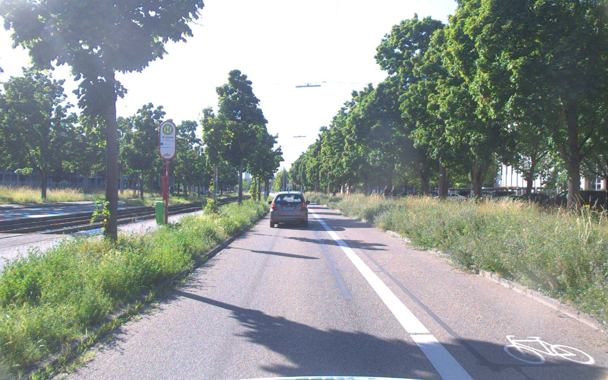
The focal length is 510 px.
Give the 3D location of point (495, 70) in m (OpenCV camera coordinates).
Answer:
(6.49, -3.86, 17.76)

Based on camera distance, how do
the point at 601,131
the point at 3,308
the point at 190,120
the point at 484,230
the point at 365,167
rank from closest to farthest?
the point at 3,308, the point at 484,230, the point at 601,131, the point at 365,167, the point at 190,120

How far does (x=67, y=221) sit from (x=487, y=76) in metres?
21.2

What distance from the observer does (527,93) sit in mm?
18857

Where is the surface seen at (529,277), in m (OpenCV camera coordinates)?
(3.31, 1.30, 7.68)

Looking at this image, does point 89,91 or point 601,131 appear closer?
point 89,91

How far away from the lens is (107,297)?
647cm

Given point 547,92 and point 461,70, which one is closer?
point 547,92

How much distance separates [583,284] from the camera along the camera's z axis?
6.06 m

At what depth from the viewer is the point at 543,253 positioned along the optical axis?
7.58 metres

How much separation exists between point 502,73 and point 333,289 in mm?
12813

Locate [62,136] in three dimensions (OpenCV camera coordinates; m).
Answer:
(-27.40, -5.30, 56.76)

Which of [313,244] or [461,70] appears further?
[461,70]

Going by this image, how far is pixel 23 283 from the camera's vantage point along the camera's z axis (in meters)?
6.24

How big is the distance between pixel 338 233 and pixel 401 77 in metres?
26.0

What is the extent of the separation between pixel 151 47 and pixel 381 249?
25.1ft

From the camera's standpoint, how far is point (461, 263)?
1013 centimetres

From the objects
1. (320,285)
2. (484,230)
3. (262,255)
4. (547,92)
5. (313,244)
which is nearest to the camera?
(320,285)

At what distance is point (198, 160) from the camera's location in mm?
72660

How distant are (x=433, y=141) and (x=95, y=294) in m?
32.7

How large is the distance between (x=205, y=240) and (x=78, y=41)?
589 centimetres

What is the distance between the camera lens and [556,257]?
7.07m

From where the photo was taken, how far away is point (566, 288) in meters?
6.94
